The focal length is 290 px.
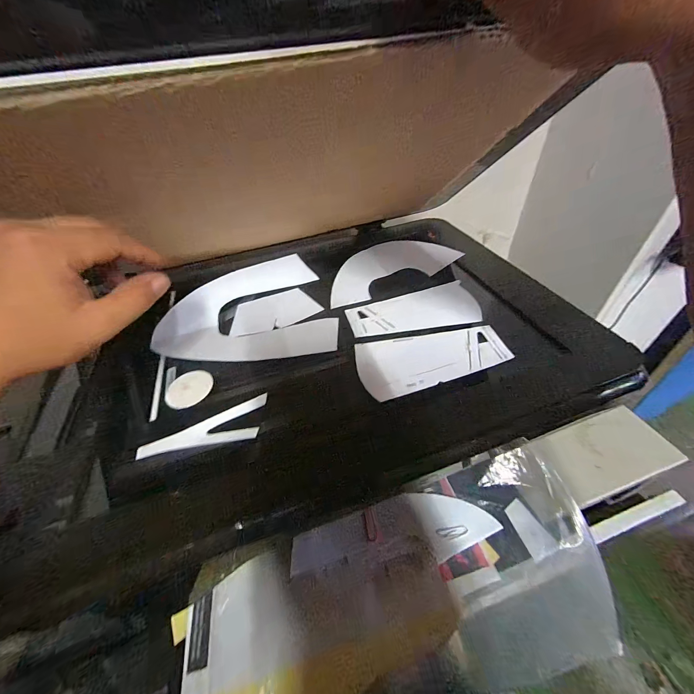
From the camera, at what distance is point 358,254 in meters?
0.44

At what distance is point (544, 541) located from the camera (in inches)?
11.84

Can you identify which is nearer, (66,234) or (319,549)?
(66,234)

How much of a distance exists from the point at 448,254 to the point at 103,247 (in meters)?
0.35

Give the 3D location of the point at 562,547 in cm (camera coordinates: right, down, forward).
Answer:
(21.8, 20.3, 29.8)

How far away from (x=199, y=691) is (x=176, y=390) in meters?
0.25

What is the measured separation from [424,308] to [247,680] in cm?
38.2

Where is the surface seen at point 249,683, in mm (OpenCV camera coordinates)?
(-82, 281, 246)

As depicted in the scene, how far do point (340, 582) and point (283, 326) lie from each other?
0.27 meters

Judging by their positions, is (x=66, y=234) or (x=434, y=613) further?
(x=434, y=613)

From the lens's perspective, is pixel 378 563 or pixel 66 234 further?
pixel 378 563

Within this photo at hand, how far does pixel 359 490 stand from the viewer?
301 millimetres

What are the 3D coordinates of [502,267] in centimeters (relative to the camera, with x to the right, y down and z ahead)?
(20.6, -10.4, 38.8)

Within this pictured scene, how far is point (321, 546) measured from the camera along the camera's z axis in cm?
30.3

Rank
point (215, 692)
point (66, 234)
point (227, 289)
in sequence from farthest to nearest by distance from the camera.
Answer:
point (227, 289), point (215, 692), point (66, 234)

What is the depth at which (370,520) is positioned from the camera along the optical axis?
0.32m

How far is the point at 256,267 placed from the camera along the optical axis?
0.42 meters

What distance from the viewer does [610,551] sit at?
37.7 centimetres

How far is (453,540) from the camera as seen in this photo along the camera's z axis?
0.30 metres

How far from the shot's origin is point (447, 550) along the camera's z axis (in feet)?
0.97

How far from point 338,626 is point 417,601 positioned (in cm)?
7.7

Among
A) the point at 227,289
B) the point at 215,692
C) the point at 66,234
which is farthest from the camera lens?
the point at 227,289

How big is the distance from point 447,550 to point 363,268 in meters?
0.34
